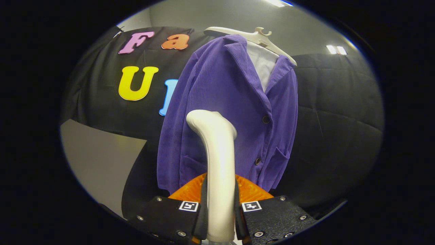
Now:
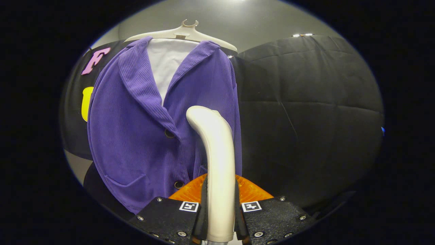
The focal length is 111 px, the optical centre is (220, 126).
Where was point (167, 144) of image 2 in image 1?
[262, 128]
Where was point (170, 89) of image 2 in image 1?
[269, 90]
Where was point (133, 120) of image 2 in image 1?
[242, 106]
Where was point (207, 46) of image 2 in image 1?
[287, 62]
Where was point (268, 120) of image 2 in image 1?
[303, 123]
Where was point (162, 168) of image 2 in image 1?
[254, 147]
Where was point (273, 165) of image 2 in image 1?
[299, 162]
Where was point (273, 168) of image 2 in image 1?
[299, 165]
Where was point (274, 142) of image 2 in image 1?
[305, 142]
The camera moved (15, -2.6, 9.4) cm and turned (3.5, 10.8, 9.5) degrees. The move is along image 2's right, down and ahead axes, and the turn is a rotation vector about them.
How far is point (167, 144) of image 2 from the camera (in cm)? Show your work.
Same point in image 1: (262, 128)
Lens distortion: too large to triangulate
Depth ≈ 18.1 cm
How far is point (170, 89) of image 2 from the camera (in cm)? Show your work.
Same point in image 1: (269, 90)
Lens distortion: too large to triangulate
Depth ≈ 17.9 cm
